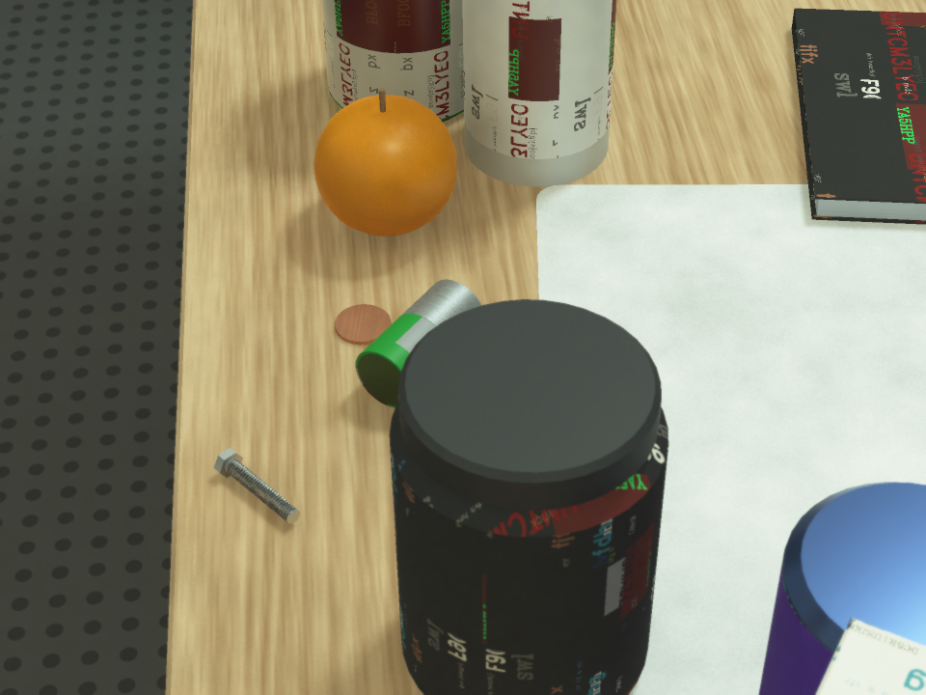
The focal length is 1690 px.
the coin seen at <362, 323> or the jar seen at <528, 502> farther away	The coin.
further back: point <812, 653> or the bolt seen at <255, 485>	The bolt seen at <255, 485>.
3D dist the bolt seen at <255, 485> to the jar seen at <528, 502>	17.3 centimetres.
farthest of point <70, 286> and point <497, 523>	Point <70, 286>.
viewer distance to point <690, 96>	78.9 centimetres.
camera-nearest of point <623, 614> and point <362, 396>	Point <623, 614>.
